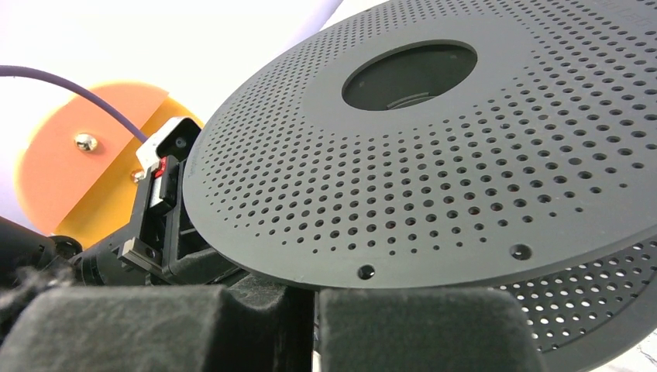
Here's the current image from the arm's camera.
Prompt: Distance of the perforated flange at (479,186) from the gripper fingertips?
Response: 8.4 centimeters

